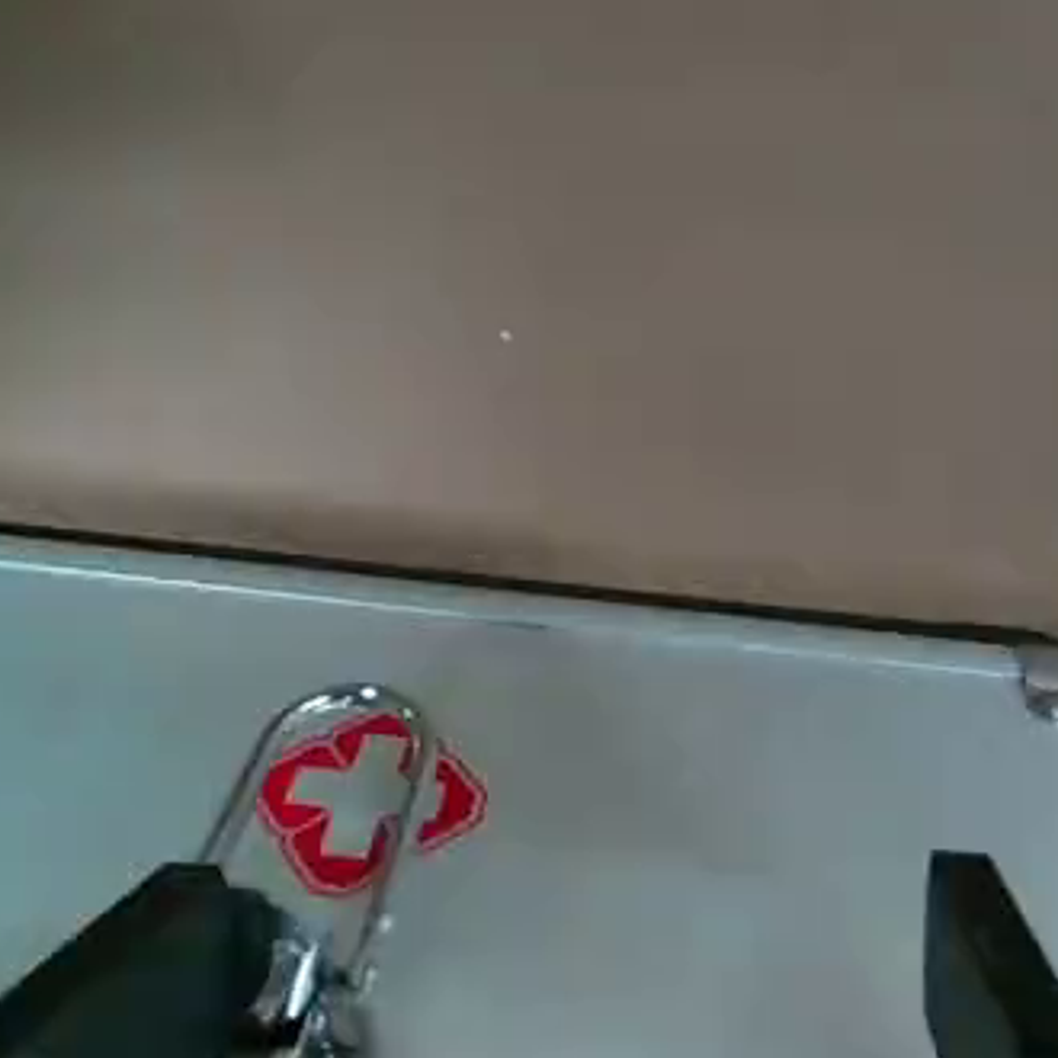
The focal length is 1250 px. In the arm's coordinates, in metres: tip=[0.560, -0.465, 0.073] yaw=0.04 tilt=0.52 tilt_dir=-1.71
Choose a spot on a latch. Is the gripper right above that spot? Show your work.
Latch: at (309, 995)
Going straight down, the gripper lands at: (645, 518)
Error right in the picture ~ -0.029 m
Error up in the picture ~ -0.001 m
Picture right, in the arm's axes = (cos(yaw), sin(yaw)) = (cos(0.04), sin(0.04)) = (0.999, 0.040)
Picture up, in the arm's axes = (-sin(yaw), cos(yaw)) = (-0.040, 0.999)
Move = error right * picture right + error up * picture up = -0.029 * (0.999, 0.040) + (-0.001) * (-0.040, 0.999) = (-0.029, -0.002) m
New position = tip + move = (0.560, -0.465) + (-0.029, -0.002) = (0.531, -0.467) m
Length of the move = sqrt((-0.029)**2 + (-0.002)**2) = 0.029 m
Lined up (within 0.02 m)? 0.029 >= 0.02, so no
